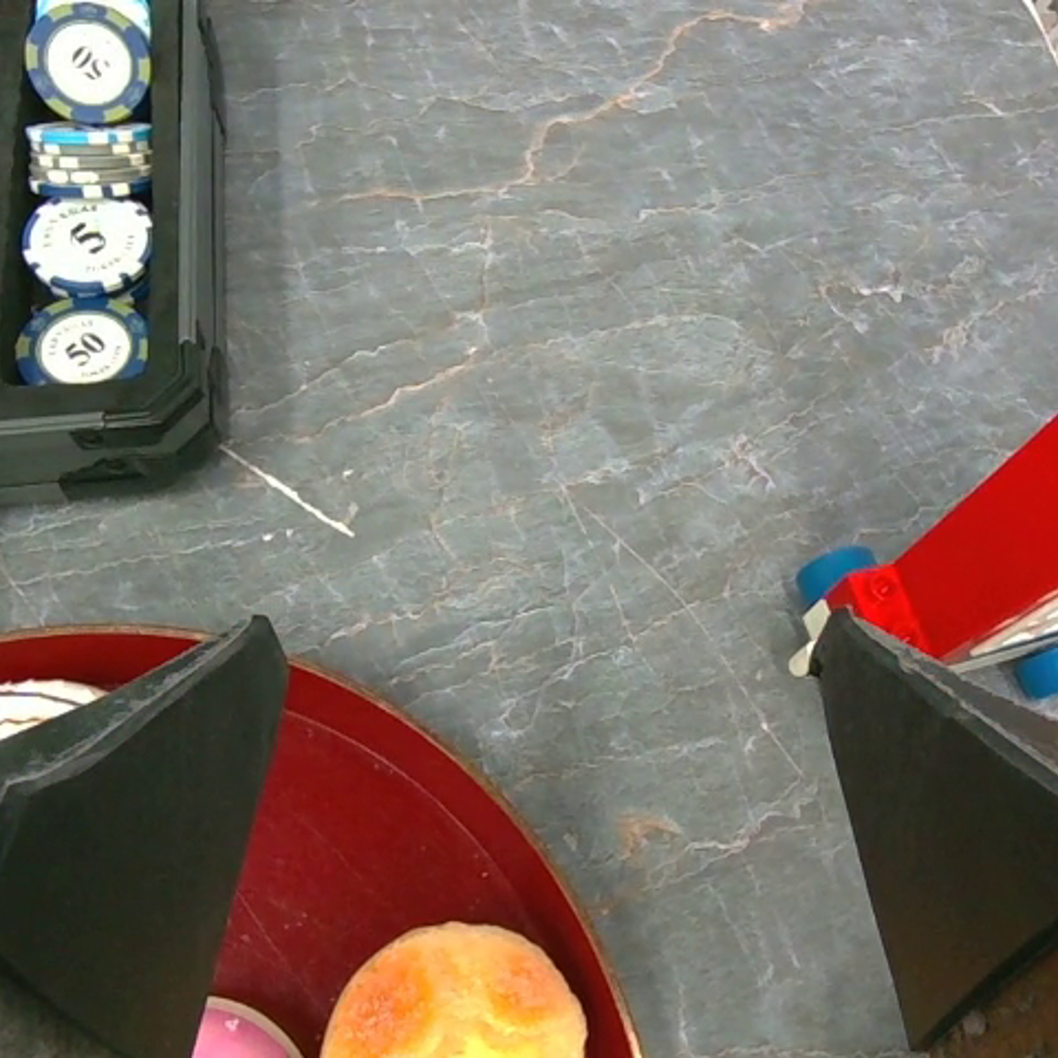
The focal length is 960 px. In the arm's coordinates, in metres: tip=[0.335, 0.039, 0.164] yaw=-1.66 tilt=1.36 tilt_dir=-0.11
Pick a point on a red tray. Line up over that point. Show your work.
Red tray: at (391, 849)
Going straight down, the gripper lands at: (502, 802)
Error right in the picture ≈ -0.030 m
Error up in the picture ≈ -0.010 m
Picture right, in the arm's axes = (cos(yaw), sin(yaw)) = (cos(-1.66), sin(-1.66)) = (-0.089, -0.996)
Picture up, in the arm's axes = (-sin(yaw), cos(yaw)) = (0.996, -0.089)
Move = error right × picture right + error up × picture up = -0.030 × (-0.089, -0.996) + (-0.010) × (0.996, -0.089) = (-0.007, 0.031) m
New position = tip + move = (0.335, 0.039) + (-0.007, 0.031) = (0.328, 0.070) m
Length of the move = √((-0.007)² + 0.031²) = 0.032 m
Lined up to begin with (within 0.02 m)? 0.032 ≥ 0.02, so no
